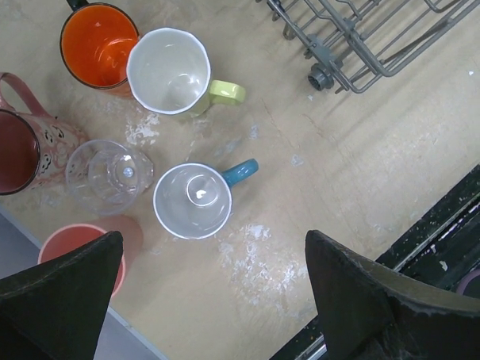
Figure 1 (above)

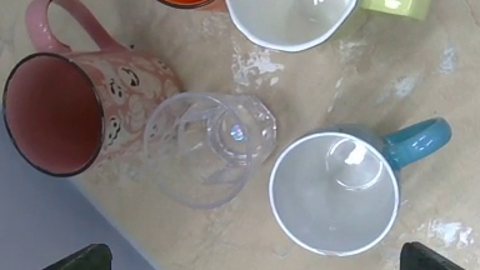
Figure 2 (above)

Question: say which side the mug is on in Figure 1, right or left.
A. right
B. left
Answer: B

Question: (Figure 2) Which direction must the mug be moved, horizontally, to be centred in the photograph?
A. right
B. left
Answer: A

